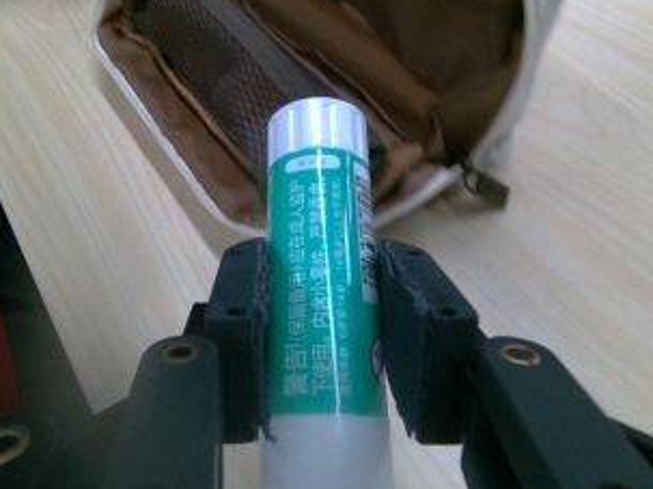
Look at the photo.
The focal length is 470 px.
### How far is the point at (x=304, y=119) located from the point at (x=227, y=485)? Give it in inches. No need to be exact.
5

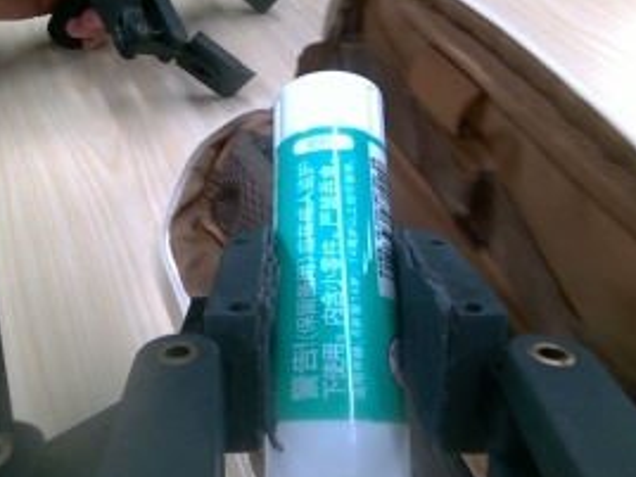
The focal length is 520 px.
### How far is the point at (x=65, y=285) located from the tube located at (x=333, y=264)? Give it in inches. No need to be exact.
7

